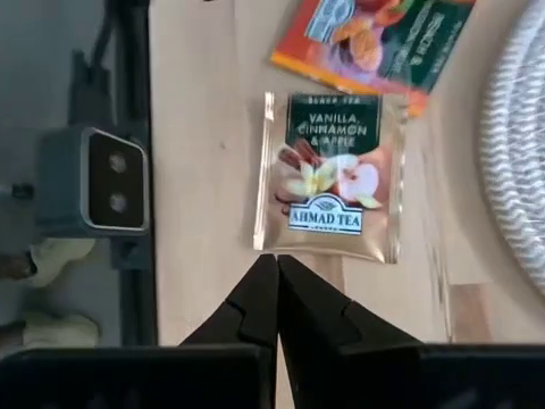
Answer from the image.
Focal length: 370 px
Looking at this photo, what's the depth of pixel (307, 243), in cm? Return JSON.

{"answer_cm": 17.3}

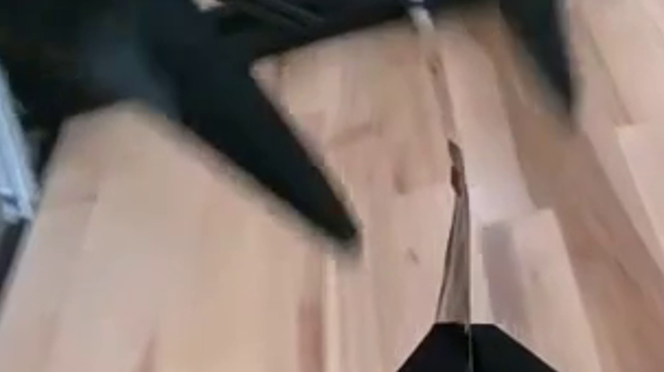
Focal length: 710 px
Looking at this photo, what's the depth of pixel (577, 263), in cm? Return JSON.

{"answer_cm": 34.3}

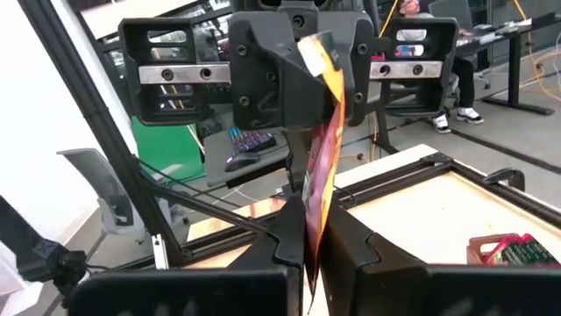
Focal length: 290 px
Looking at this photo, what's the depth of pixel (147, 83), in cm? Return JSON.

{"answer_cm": 15.3}

